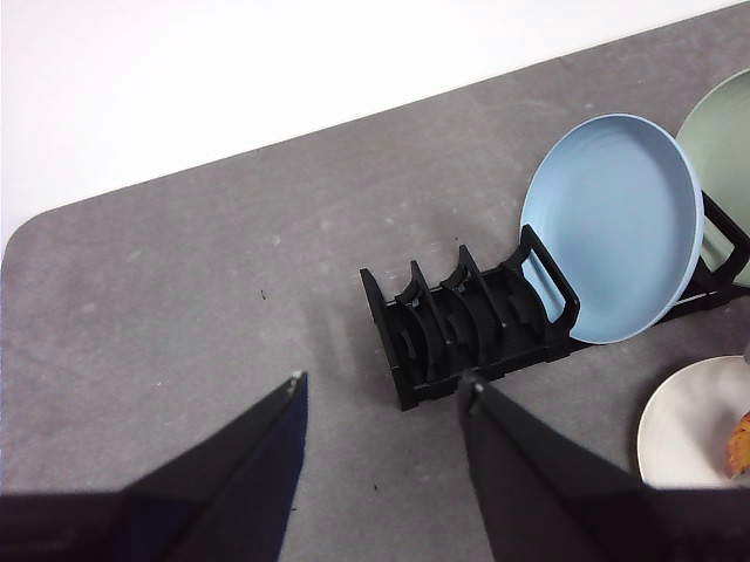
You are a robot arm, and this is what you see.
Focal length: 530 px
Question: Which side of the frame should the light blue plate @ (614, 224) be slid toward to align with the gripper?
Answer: Left

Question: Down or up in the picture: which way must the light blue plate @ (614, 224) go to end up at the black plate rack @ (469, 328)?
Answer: Down

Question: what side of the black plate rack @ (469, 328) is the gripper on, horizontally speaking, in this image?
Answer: Left

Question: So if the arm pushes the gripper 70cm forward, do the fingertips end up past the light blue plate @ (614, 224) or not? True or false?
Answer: True

